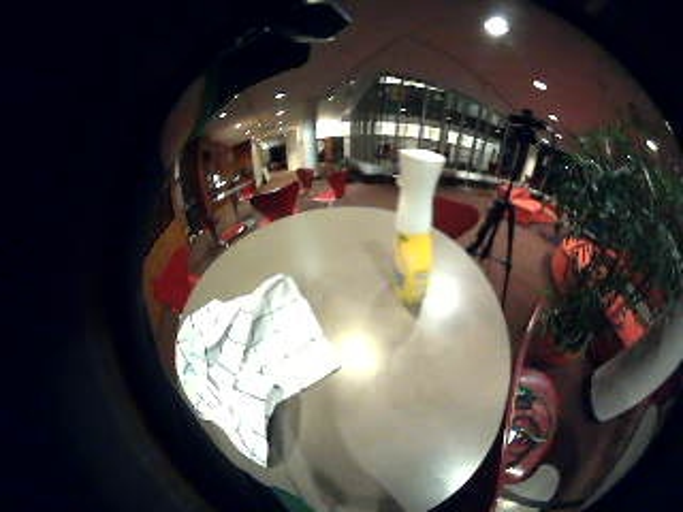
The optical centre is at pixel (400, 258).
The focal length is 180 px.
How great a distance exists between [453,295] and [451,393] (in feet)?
0.672

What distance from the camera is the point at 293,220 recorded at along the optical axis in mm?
612

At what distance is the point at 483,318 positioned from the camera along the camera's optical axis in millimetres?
318

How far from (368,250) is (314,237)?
19.3 cm

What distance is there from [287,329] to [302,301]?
0.224 ft

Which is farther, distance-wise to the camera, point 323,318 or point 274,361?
point 323,318

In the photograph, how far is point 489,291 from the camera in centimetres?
37.2

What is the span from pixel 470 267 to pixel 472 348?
8.64 inches

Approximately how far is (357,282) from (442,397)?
0.287 metres

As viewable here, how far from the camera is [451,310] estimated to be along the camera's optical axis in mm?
335

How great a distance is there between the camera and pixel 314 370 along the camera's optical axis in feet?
0.720

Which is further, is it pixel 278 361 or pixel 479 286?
pixel 479 286

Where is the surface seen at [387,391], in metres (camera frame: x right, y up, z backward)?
(-0.020, -0.202, -0.214)

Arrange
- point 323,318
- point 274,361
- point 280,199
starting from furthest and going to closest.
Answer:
point 280,199
point 323,318
point 274,361

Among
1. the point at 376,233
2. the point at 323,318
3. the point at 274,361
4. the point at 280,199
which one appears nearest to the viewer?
the point at 274,361

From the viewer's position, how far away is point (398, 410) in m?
0.192

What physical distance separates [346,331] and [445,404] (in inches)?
8.17

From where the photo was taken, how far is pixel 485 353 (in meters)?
0.261

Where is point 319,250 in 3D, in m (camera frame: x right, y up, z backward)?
(-0.231, 0.021, -0.462)

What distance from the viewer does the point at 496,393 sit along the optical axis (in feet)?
0.652

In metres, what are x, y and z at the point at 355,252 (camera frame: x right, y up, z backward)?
(-0.122, 0.015, -0.464)

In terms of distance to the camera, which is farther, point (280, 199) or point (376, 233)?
point (280, 199)

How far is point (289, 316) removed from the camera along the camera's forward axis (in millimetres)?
285
